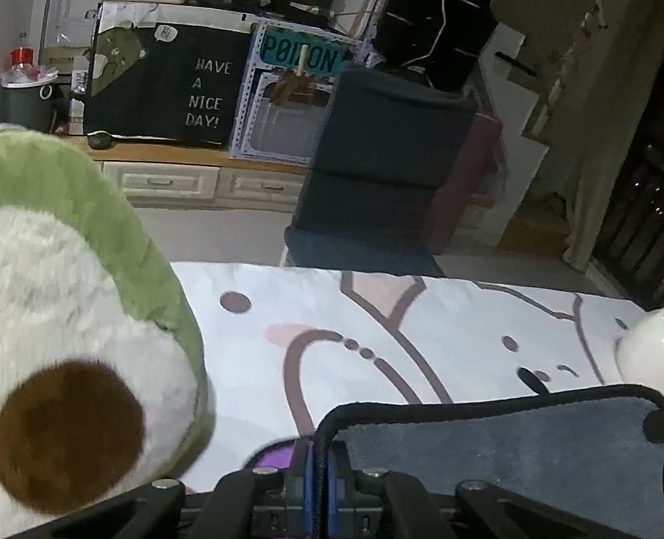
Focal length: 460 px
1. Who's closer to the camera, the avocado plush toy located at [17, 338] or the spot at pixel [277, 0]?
avocado plush toy located at [17, 338]
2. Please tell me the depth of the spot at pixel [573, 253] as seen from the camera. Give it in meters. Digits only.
2.79
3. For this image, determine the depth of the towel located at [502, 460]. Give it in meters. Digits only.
0.19
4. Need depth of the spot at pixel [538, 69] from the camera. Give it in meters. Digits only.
1.96
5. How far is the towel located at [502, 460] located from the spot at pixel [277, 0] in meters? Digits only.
2.16
